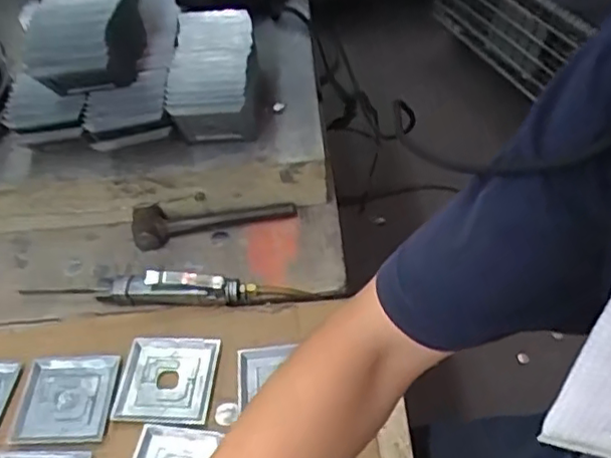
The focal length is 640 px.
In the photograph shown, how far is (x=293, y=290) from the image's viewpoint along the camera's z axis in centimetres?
68.2

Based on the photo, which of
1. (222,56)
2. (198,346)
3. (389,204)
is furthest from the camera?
(389,204)

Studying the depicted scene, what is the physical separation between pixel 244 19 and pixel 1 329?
450 millimetres

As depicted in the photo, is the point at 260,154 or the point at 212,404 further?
the point at 260,154

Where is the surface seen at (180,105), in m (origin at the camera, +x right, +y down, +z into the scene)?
(-0.133, -0.131, 0.675)

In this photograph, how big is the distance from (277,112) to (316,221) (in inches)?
5.73

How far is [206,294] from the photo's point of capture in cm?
66.4

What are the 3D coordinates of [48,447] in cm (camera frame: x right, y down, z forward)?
(-23.4, 19.9, 57.9)

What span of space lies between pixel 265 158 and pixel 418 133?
1046 mm

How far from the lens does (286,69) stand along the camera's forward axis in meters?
0.82

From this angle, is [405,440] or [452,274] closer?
[452,274]

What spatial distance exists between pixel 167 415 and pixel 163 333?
10.1 cm

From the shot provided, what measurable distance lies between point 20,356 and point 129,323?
11.5 centimetres

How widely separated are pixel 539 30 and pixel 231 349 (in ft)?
4.64

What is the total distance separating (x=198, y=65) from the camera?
0.71 metres

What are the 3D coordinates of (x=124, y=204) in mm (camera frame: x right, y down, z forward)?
(-211, -29, 740)

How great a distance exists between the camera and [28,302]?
71.8 cm

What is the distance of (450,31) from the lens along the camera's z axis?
183.0 centimetres

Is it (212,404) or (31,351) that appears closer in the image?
(212,404)

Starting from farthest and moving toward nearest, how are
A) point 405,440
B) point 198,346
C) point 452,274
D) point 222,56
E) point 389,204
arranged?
point 389,204
point 222,56
point 198,346
point 405,440
point 452,274

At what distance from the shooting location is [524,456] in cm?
56.3

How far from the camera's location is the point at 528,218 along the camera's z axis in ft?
1.07

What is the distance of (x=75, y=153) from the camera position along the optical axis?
0.75 meters
